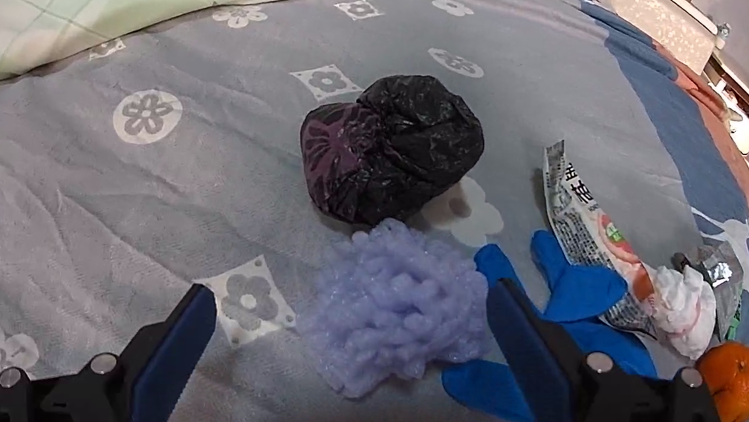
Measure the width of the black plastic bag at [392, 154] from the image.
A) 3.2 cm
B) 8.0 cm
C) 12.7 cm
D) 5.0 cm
B

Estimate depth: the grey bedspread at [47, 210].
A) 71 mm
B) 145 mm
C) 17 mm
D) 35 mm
B

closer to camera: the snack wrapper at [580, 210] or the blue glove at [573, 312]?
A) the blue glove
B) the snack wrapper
A

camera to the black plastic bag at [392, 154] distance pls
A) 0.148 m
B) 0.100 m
A

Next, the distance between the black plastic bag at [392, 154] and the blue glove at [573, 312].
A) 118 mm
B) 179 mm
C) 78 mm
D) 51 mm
A

